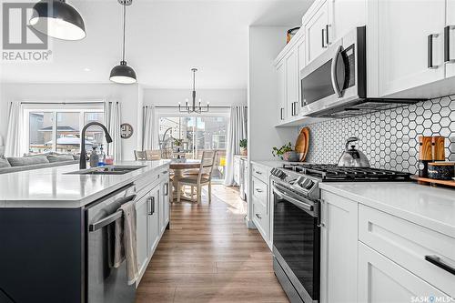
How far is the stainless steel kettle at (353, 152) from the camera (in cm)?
195.3
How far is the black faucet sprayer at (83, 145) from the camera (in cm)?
215.0
